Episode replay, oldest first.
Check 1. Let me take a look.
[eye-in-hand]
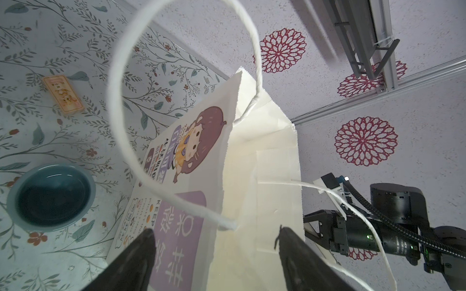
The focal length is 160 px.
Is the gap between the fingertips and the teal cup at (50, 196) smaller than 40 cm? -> yes
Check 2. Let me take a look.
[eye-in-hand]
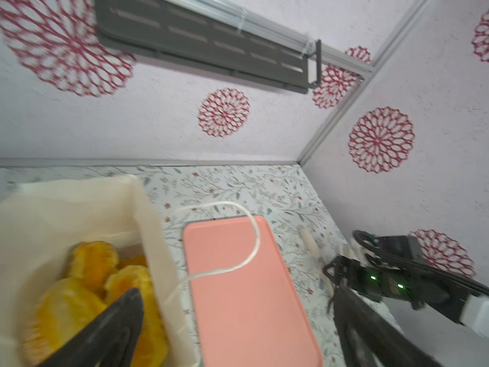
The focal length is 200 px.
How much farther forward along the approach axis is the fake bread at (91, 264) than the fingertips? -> 17.0 cm
